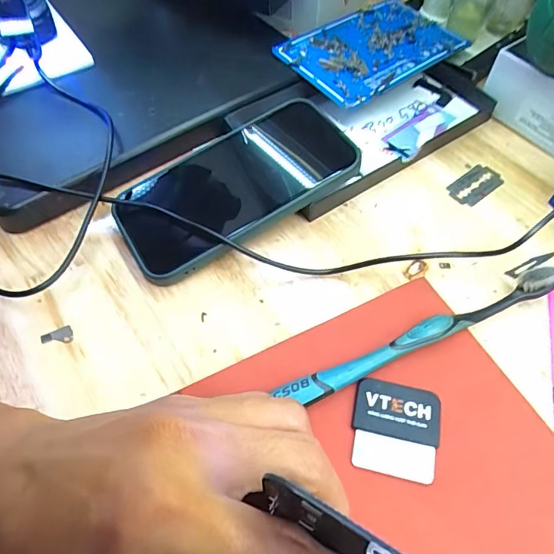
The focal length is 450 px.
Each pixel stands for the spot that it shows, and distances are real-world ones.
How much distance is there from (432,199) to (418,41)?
0.147 meters

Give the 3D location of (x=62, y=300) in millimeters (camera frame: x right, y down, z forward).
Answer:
(-123, 13, 257)

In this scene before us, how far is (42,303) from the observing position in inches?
10.14

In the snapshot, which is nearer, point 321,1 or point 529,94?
point 529,94

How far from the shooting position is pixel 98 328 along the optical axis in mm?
249

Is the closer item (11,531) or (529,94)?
(11,531)

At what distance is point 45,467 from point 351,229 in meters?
0.210

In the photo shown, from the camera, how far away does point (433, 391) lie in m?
0.220

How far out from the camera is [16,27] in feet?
0.939

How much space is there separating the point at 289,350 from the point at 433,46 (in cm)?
27.5

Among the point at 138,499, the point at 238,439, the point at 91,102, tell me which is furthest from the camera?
the point at 91,102

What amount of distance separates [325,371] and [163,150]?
18.7 cm

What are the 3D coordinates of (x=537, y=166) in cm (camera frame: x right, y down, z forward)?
(18.0, -7.6, 31.1)

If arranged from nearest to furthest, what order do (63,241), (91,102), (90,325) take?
(90,325) → (63,241) → (91,102)

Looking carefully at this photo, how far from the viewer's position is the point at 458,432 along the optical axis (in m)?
0.210

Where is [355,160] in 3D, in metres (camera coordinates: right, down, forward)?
(0.047, -0.069, 0.270)

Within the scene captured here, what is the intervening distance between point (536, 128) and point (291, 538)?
306mm

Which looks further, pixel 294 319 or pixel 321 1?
pixel 321 1

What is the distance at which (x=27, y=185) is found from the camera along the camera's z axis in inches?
10.76

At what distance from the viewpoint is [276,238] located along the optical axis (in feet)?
0.928

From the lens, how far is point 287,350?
23.5 cm

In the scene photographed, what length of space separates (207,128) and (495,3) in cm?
26.1

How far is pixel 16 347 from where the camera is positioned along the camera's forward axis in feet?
0.792
